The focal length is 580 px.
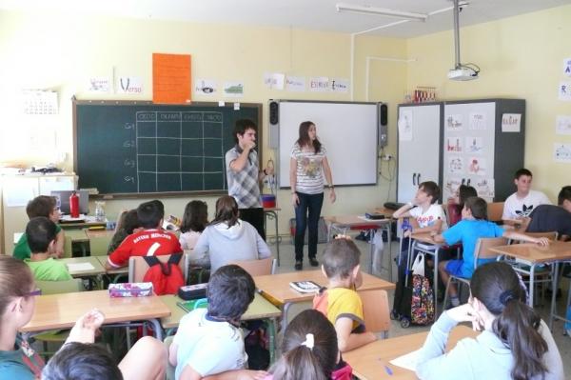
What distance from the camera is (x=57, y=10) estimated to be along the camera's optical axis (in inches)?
253

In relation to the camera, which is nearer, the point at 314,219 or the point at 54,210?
the point at 54,210

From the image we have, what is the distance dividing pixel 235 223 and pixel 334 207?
4.42 m

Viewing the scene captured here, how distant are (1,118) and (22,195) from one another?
1052 mm

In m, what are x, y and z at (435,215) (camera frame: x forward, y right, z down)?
(5.12, 1.33, 0.23)

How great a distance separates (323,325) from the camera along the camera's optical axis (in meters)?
1.63

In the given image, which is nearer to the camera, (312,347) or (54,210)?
(312,347)

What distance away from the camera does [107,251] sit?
4.47 metres

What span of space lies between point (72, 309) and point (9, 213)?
3596mm

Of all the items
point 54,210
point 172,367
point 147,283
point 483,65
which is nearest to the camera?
point 172,367

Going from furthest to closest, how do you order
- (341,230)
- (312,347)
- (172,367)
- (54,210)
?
1. (341,230)
2. (54,210)
3. (172,367)
4. (312,347)

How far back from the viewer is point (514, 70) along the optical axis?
6.70m

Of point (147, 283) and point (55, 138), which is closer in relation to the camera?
point (147, 283)

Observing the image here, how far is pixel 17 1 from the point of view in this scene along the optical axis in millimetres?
5977

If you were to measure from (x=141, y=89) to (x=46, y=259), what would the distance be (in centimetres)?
376

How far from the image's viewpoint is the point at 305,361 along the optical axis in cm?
144

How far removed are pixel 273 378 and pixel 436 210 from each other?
391cm

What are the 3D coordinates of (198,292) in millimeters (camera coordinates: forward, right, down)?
(3082, -465, 548)

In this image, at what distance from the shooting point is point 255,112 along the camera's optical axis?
293 inches

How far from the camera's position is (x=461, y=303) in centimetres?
500

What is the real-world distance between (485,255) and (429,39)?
4457 mm

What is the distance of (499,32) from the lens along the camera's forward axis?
688 cm

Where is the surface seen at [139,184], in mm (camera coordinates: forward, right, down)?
(6965, -1761, -69)
